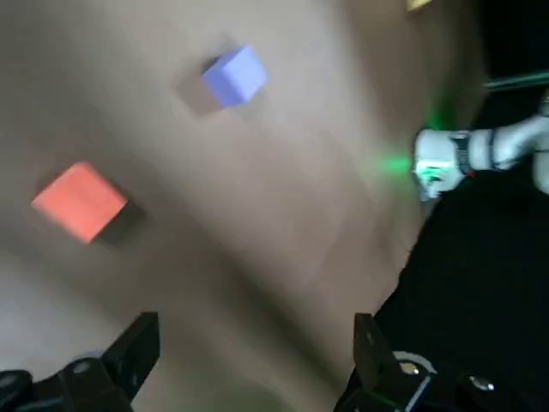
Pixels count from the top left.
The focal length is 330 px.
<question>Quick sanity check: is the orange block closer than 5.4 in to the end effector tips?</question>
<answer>no</answer>
